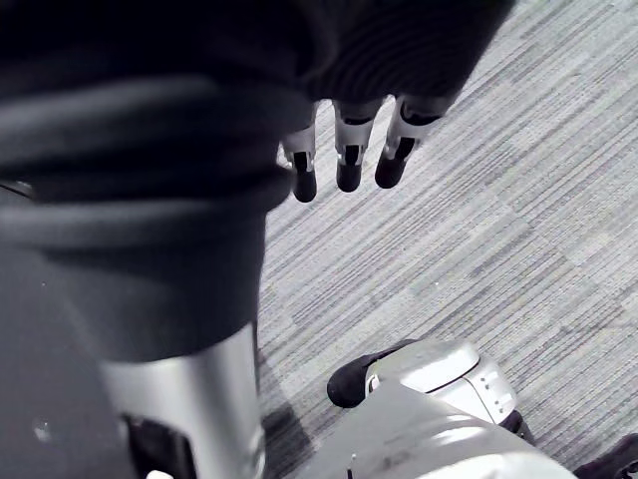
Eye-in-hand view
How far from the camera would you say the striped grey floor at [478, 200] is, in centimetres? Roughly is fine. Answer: 59 cm
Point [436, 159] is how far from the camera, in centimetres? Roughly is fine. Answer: 64 cm
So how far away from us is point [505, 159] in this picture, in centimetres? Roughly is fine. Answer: 59 cm
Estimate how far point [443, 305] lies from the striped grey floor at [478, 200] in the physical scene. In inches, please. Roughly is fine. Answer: 9 in
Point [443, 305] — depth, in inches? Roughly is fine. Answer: 22 in
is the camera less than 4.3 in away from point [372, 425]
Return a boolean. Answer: False
